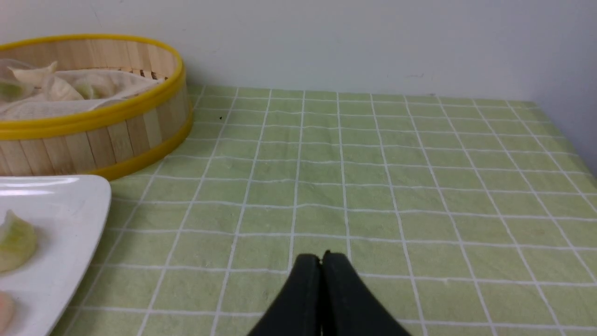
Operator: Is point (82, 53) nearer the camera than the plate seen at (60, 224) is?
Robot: Nope.
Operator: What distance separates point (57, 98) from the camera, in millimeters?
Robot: 474
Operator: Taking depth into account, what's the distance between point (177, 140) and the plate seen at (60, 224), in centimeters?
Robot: 15.5
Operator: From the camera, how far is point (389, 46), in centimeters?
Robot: 56.9
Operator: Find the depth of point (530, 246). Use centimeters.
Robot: 35.5
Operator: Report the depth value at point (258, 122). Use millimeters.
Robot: 527
